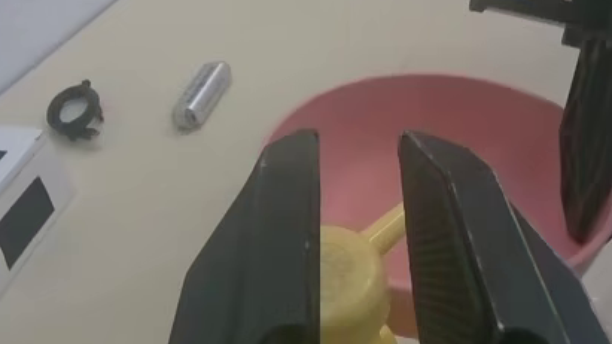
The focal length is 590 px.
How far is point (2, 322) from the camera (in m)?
0.363
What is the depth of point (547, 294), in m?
0.062
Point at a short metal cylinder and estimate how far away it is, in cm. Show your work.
Pixel: (201, 93)
Edges: (180, 130), (224, 62)
Apparent size = √((224 - 180)² + (130 - 62)²) = 81 px
Actual size ≈ 6.9 cm
Distance from the camera = focal length · actual size / apparent size = 590 · 6.9 / 81 = 50.3 cm
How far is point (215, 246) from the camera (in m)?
0.069
